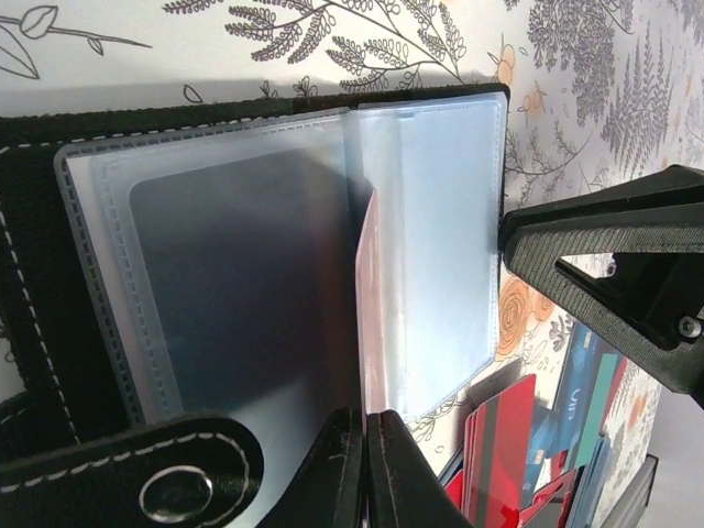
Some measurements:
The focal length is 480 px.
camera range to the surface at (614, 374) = 369 millimetres
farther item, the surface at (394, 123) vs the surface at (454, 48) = The surface at (454, 48)
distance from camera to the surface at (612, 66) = 249 millimetres
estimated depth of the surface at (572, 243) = 155 millimetres
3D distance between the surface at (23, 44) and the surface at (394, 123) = 76 millimetres
